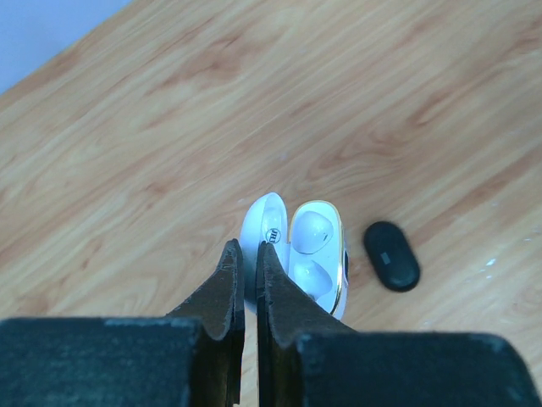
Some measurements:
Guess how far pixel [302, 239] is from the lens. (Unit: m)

0.150 m, roughly.

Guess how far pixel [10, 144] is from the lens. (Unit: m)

0.444 m, roughly.

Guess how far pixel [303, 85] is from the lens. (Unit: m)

0.405 m, roughly.

